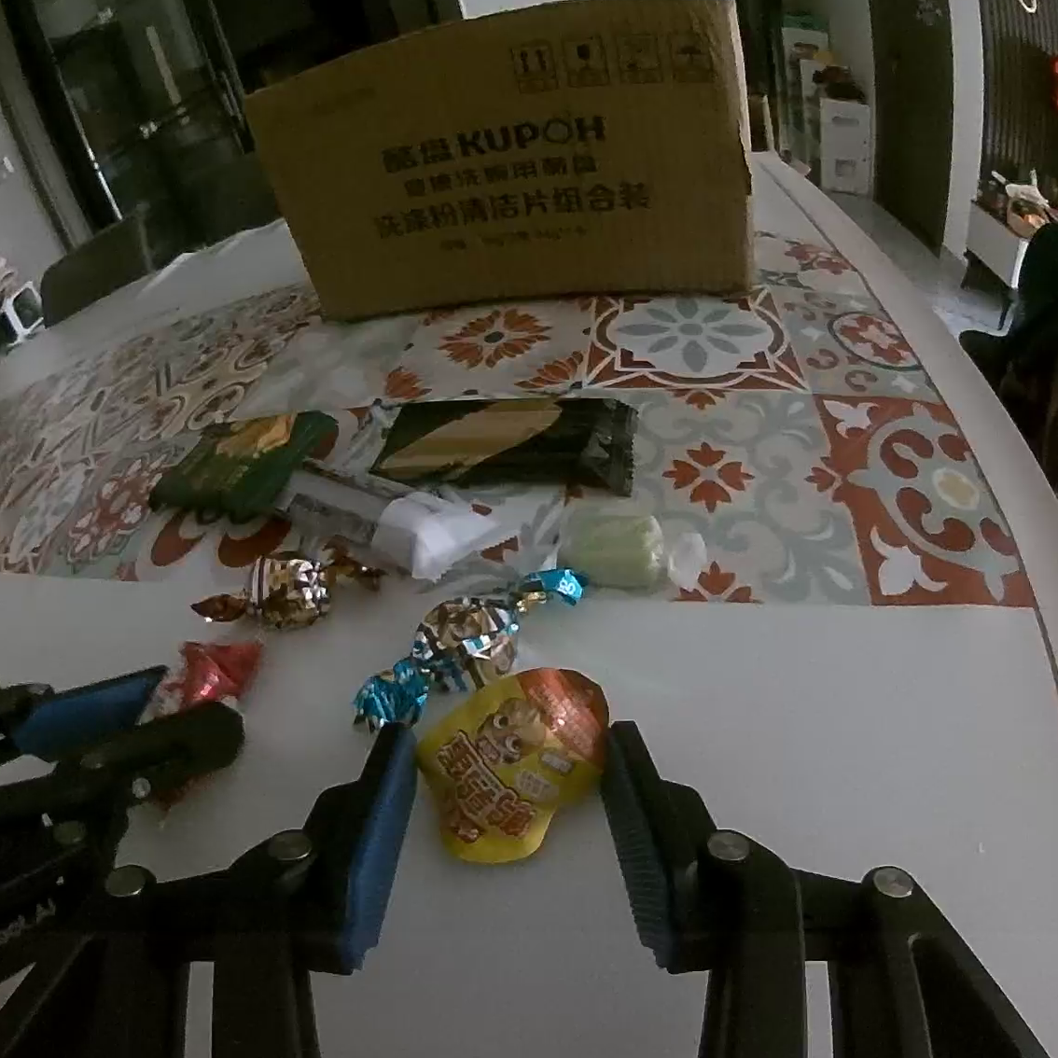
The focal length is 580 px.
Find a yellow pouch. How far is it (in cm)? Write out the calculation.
Location: (517, 754)
Edge pixels: (462, 706), (561, 805)
Span in pixels = sqrt((561 - 462)**2 + (805 - 706)**2) = 140 px
True span ~ 2.9 cm
Depth = focal length * true span / span in pixels = 580 * 2.9 / 140 = 12.0 cm
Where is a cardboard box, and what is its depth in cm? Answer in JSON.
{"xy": [558, 147], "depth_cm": 19.4}
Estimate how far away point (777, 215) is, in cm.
31.2
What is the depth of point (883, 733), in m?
0.113
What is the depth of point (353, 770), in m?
0.137
